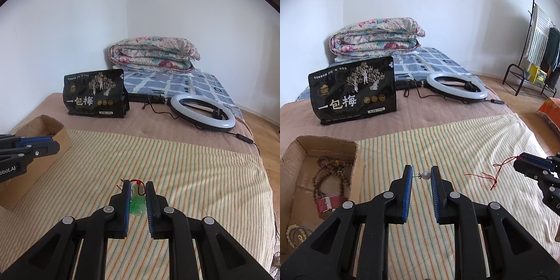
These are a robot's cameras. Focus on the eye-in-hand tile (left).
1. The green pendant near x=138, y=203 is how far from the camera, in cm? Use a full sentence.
The range from the camera to the green pendant near x=138, y=203 is 10.7 cm.
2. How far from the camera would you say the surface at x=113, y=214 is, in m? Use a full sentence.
The estimated depth of the surface at x=113, y=214 from the camera is 0.068 m.
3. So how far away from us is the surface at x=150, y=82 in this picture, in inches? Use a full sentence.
The surface at x=150, y=82 is at a depth of 29.5 in.
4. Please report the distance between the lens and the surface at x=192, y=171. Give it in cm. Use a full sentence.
The estimated depth of the surface at x=192, y=171 from the camera is 25.1 cm.
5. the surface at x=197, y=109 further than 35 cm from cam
yes
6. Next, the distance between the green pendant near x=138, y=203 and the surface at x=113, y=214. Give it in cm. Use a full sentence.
The vector from the green pendant near x=138, y=203 to the surface at x=113, y=214 has a length of 4.4 cm.
